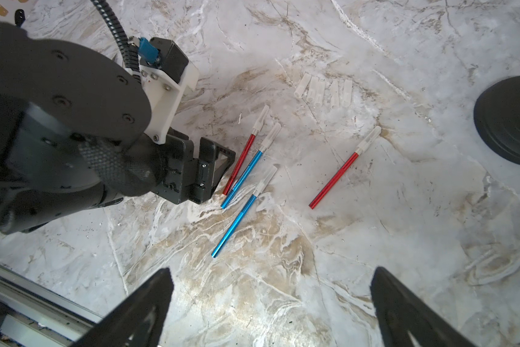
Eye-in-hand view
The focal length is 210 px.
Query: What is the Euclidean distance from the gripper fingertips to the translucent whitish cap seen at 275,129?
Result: 0.237 meters
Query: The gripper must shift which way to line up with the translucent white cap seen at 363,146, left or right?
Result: right
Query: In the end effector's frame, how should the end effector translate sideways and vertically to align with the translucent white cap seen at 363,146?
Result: right by 0.123 meters and down by 0.020 meters
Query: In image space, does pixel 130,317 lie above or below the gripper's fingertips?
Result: below
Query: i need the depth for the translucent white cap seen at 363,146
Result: 0.283 meters
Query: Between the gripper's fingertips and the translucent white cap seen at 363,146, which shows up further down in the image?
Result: the gripper's fingertips
